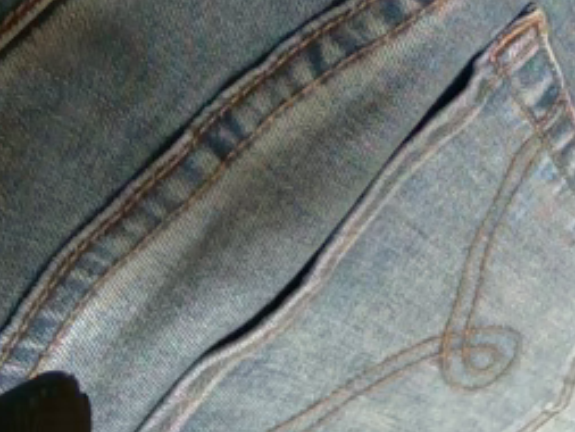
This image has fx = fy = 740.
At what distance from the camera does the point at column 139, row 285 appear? Looks like 7.0 inches.
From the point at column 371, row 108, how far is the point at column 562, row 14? It's about 2.3 inches.
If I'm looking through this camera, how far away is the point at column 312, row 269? I'd estimate 7.4 inches.
